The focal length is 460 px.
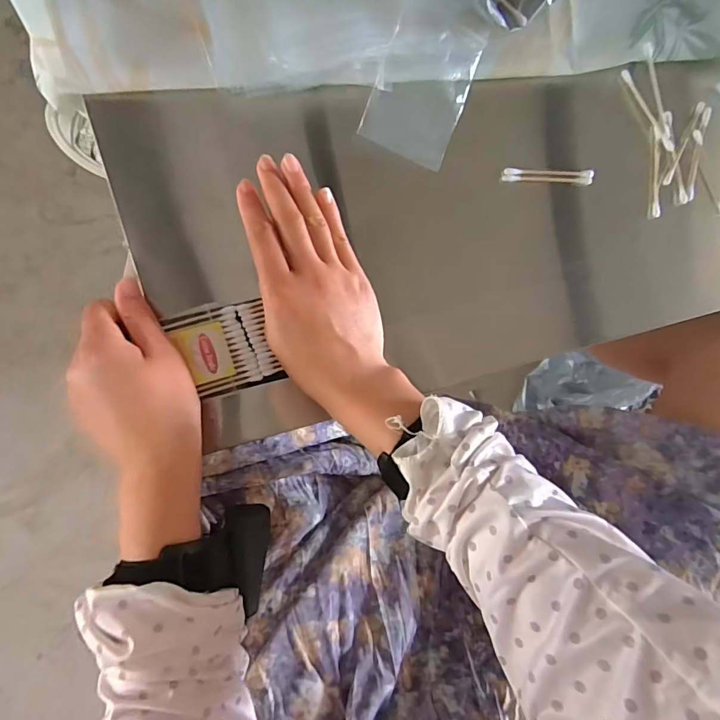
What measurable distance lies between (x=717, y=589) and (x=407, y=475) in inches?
11.73

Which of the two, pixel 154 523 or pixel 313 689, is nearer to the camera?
pixel 154 523

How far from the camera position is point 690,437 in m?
0.40

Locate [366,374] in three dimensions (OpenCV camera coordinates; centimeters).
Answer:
(0.4, 0.9, 29.9)

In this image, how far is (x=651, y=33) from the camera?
1.092 ft

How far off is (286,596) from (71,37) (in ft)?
1.29

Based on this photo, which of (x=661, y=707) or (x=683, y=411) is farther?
(x=683, y=411)

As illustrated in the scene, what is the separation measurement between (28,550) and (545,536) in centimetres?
94.6

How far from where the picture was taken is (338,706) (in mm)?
314

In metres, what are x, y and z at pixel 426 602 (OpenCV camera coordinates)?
(0.056, 0.204, 0.385)

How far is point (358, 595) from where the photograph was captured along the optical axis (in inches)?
13.80

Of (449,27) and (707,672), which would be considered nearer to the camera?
(707,672)

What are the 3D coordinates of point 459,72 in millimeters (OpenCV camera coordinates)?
(70, -201, 319)

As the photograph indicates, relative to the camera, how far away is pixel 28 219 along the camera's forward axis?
74.9cm

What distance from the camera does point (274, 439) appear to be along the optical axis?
0.37 meters

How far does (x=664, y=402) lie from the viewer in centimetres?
48.1

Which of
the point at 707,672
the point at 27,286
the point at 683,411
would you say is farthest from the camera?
the point at 27,286

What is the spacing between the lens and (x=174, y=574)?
260 millimetres

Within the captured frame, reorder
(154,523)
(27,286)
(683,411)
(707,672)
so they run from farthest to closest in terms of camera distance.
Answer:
(27,286) → (683,411) → (154,523) → (707,672)

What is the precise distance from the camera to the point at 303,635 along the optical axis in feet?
1.05

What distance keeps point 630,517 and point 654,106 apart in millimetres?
333

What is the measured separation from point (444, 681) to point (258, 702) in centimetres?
13.3

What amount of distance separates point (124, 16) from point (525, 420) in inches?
17.16
